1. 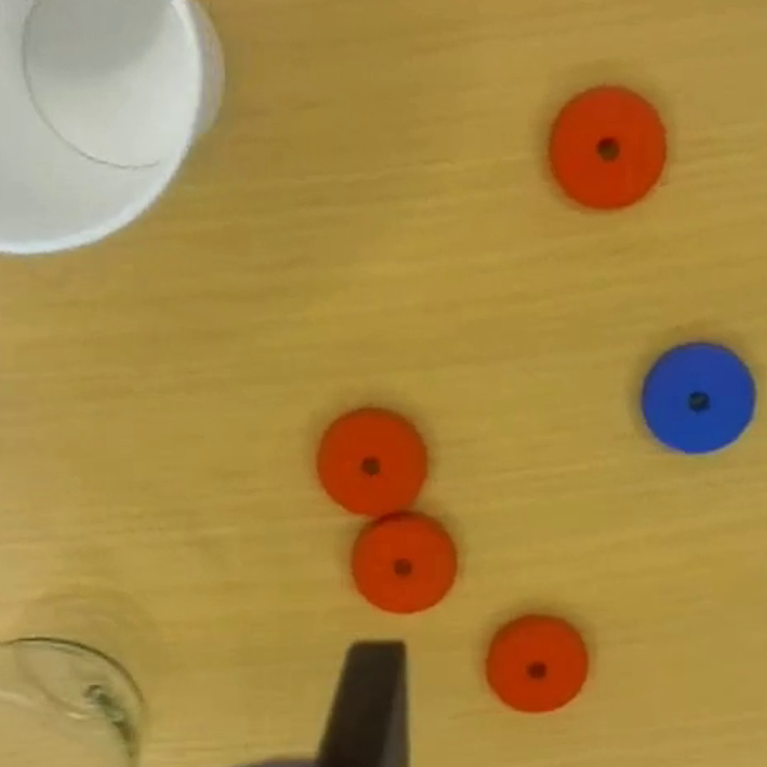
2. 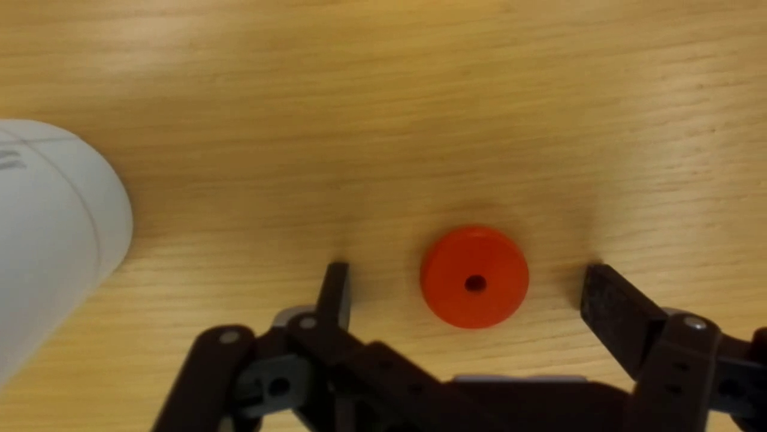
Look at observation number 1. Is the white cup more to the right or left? left
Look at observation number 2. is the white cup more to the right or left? left
